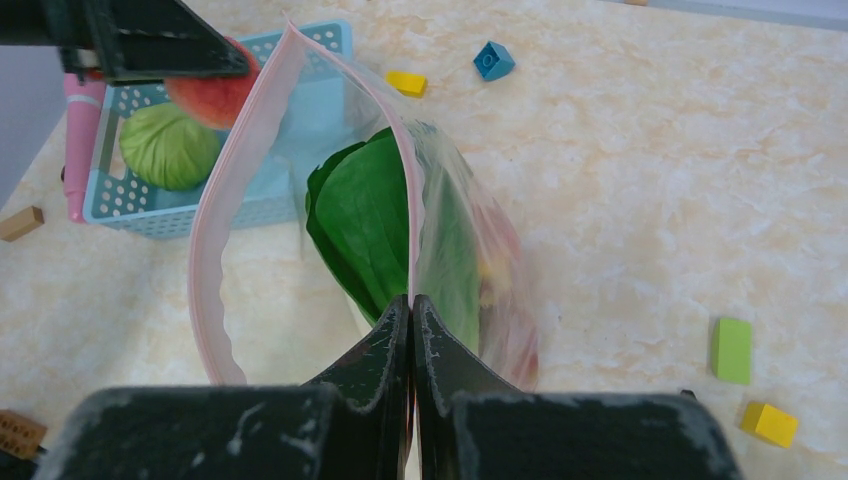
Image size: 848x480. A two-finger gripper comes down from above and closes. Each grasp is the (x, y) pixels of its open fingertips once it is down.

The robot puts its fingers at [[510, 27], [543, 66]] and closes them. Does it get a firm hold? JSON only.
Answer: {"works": false, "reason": "misses"}

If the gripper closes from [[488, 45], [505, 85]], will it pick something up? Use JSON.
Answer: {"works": true}

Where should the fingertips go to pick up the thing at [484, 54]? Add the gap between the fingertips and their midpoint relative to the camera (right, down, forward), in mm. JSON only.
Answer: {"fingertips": [[477, 46], [508, 86]], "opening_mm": 72, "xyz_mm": [82, -213, 519]}

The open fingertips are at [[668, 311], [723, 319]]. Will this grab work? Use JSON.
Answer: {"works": false, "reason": "finger_hits_object"}

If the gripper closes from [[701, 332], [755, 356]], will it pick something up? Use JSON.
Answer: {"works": true}

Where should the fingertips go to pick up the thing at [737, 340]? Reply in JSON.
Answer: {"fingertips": [[697, 346], [756, 357]]}

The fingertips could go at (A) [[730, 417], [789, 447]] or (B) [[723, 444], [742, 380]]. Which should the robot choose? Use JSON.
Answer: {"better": "A", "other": "slips"}

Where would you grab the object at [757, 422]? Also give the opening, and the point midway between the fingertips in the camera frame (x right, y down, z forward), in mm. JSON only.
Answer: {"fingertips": [[732, 408], [794, 440]], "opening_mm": 49, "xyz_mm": [287, 154, 363]}

